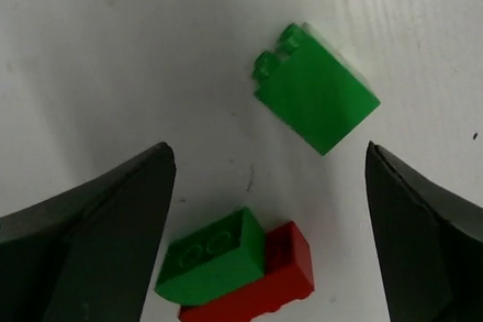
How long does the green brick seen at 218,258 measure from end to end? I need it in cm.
5.4 centimetres.
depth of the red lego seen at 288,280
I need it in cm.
19.6 centimetres.
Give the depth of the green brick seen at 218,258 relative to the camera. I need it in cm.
19.0 centimetres.
